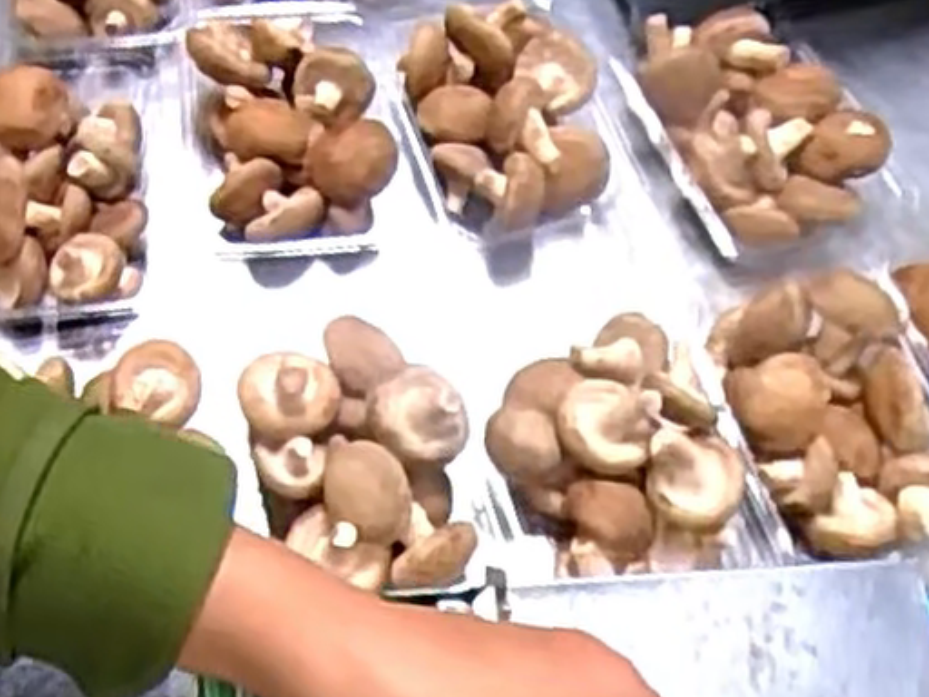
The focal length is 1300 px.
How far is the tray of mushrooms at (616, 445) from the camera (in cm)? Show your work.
Endpoints: (575, 347), (703, 566)
True size ≈ 13.3 cm
Apparent size = √((703 − 575)² + (566 − 347)²) = 254 px
Distance = focal length × true size / apparent size = 1300 × 13.3 / 254 = 68.1 cm
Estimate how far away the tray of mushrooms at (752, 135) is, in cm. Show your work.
Endpoints: (657, 15), (799, 242)
True size ≈ 16.2 cm
Apparent size = √((799 − 657)² + (242 − 15)²) = 268 px
Distance = focal length × true size / apparent size = 1300 × 16.2 / 268 = 78.6 cm
